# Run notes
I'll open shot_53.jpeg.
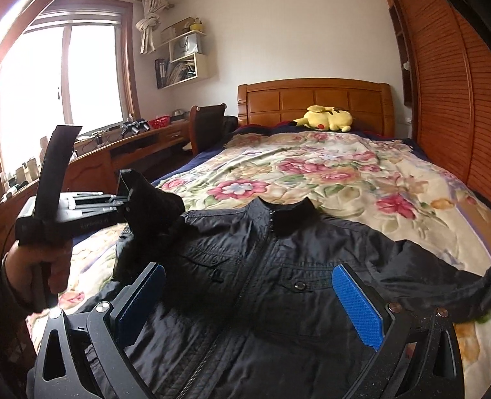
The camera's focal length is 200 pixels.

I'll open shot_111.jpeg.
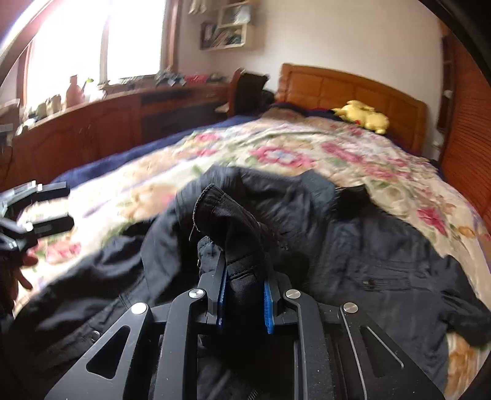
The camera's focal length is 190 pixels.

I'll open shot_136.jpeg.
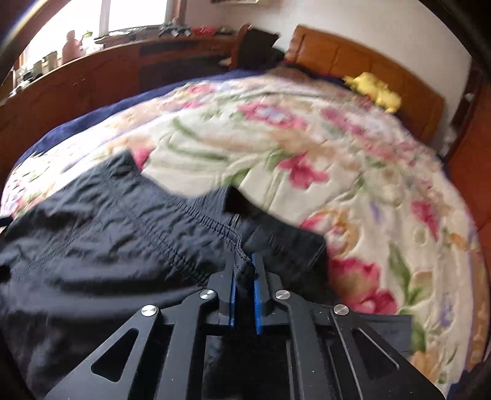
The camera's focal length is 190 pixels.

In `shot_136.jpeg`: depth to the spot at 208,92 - 0.7m
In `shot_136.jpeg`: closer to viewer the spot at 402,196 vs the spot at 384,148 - The spot at 402,196
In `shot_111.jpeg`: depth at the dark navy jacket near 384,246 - 0.2m
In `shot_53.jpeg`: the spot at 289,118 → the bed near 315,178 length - 1.3m
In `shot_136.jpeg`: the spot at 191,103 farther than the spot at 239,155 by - 0.2m
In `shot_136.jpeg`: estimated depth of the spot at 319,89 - 1.0m
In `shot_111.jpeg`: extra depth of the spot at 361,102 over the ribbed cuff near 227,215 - 1.1m
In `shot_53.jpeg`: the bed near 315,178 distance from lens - 0.5m
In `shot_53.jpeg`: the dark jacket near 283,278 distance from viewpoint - 0.2m
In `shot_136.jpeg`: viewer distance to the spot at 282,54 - 1.2m
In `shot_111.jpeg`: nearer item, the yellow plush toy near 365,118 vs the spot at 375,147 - The spot at 375,147
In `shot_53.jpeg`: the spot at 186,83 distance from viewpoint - 1.9m
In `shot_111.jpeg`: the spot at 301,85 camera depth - 1.4m
